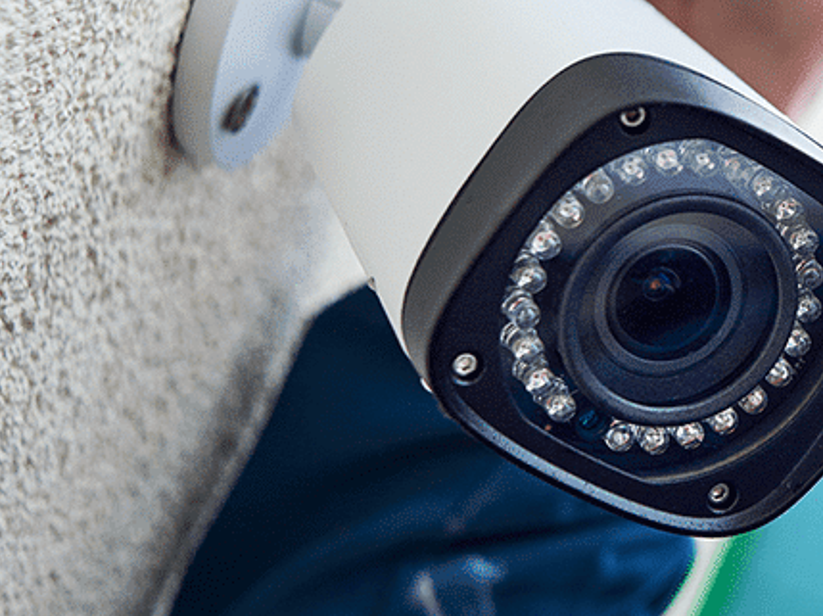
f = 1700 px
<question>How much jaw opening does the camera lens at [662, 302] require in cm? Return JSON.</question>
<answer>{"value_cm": 4.6}</answer>
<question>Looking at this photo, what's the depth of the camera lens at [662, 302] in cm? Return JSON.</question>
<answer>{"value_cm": 26.8}</answer>
